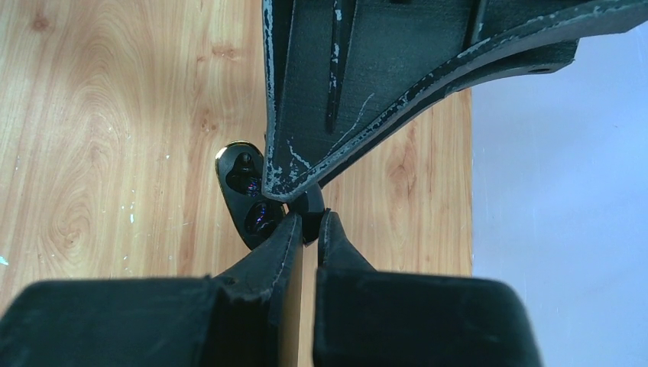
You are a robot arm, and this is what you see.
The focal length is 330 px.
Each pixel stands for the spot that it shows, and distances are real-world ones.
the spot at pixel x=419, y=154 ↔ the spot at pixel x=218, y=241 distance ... 32.1 centimeters
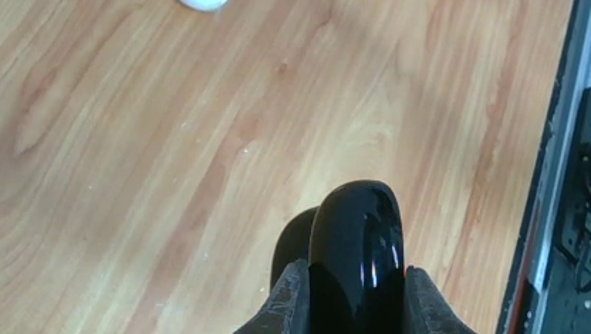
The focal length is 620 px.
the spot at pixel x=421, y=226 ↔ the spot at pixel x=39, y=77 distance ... 26.9 centimeters
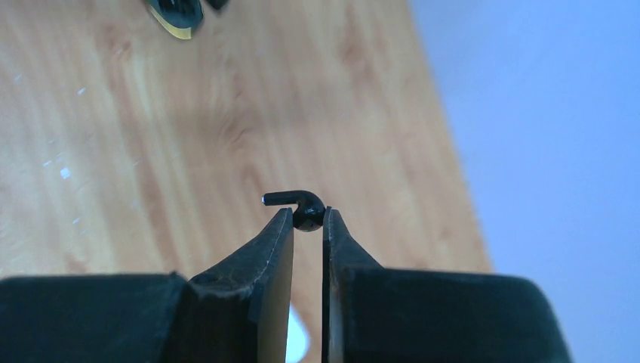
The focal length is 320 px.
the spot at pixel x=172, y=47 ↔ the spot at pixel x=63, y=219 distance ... 18.3 centimeters
